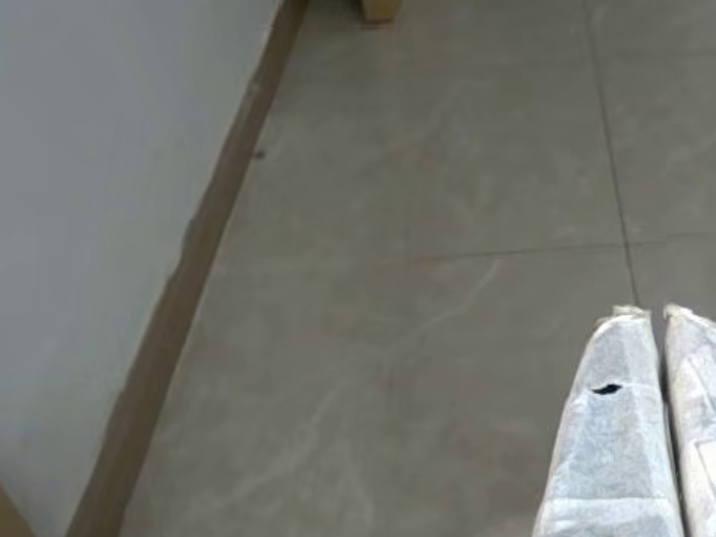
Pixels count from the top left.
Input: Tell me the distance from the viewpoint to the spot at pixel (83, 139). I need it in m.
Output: 1.20
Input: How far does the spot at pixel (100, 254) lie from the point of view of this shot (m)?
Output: 1.21
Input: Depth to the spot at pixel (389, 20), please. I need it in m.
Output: 2.16
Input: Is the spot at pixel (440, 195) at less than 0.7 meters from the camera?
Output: No
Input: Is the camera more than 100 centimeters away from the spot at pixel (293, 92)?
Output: Yes
